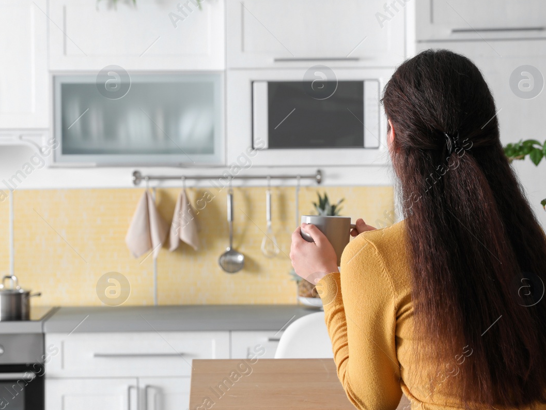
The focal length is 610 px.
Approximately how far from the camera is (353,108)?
8.45 ft

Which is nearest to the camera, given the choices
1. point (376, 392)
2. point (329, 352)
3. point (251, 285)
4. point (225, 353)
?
point (376, 392)

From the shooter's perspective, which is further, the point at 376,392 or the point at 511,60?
the point at 511,60

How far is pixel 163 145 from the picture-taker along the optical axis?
254cm

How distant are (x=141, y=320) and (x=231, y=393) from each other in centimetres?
125

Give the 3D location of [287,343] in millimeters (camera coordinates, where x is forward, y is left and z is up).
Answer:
(1631, -37, -361)

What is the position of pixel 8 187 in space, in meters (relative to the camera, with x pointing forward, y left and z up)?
(2.72, 1.21, 0.08)

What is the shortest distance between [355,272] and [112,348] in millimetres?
1606

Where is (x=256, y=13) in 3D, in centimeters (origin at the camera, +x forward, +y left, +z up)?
(249, 7, 78)

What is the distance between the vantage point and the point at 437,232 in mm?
930

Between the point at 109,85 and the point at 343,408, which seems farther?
the point at 109,85

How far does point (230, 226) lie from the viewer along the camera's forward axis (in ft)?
9.18

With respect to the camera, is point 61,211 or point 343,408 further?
point 61,211

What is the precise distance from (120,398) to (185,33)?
1.47 m

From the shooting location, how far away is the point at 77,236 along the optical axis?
274 cm

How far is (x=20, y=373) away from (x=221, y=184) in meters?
1.14

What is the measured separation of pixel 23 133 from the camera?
247 cm

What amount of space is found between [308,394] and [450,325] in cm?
37

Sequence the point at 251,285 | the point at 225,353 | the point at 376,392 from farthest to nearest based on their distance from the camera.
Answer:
the point at 251,285 → the point at 225,353 → the point at 376,392

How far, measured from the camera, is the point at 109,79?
2.49 metres

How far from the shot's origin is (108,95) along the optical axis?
2.51 meters

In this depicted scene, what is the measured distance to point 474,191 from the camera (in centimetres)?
93

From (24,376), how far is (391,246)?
5.81 feet
